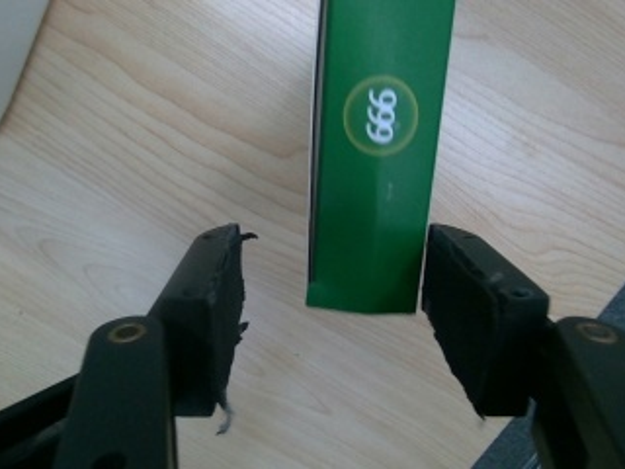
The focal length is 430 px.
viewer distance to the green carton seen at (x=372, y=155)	4 inches
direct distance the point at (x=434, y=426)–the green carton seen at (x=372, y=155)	9 inches
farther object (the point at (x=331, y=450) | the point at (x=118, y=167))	the point at (x=331, y=450)
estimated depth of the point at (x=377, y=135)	3 inches
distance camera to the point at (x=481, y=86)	9 inches
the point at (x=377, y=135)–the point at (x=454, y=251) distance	1 inch
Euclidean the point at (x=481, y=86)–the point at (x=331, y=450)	9 inches
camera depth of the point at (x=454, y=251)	4 inches
